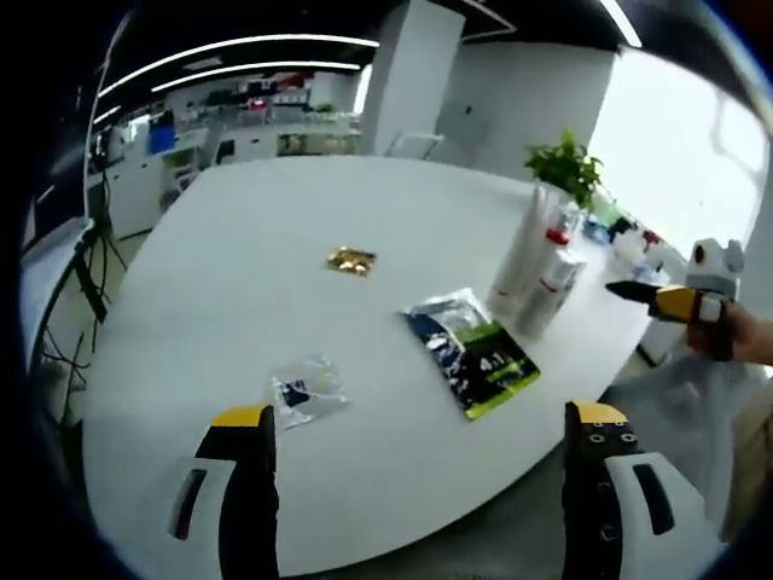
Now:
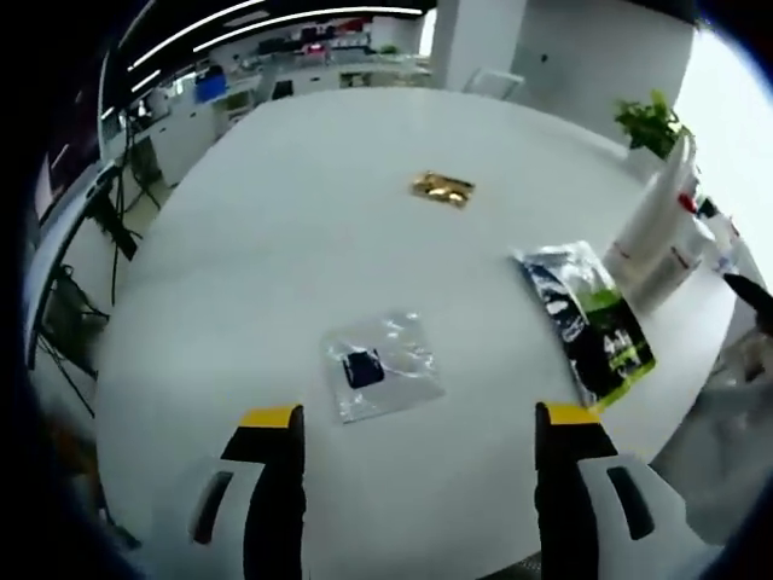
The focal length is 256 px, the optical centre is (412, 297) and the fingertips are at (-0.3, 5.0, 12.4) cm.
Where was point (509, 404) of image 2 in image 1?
[400, 414]
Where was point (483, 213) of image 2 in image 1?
[383, 278]
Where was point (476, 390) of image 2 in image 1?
[375, 406]
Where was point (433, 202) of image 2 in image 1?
[343, 273]
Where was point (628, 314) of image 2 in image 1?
[508, 340]
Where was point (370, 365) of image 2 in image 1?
[300, 391]
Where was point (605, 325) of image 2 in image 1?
[483, 351]
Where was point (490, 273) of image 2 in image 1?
[384, 326]
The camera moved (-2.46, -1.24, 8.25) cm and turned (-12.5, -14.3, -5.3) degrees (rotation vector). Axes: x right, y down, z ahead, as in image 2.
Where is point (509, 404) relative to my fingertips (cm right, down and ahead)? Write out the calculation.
Same point in image 1: (400, 414)
Lens distortion: too large to triangulate
Estimated depth ~ 14.4 cm
Right of the camera ~ 6.1 cm
Down from the camera ~ 6.7 cm
Offset = (right, down, depth) - fingertips = (6.1, 6.7, 14.4) - (-0.3, 5.0, 12.4) = (6.4, 1.7, 2.0) cm
Would the fingertips close on that exact spot? no
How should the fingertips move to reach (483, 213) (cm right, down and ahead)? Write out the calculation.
Same point in image 1: (383, 278)
Lens distortion: too large to triangulate
Estimated depth ~ 25.6 cm
Right of the camera ~ 7.7 cm
Down from the camera ~ -9.0 cm
Offset = (right, down, depth) - fingertips = (7.7, -9.0, 25.6) - (-0.3, 5.0, 12.4) = (8.0, -14.0, 13.2) cm
Would the fingertips close on that exact spot? no
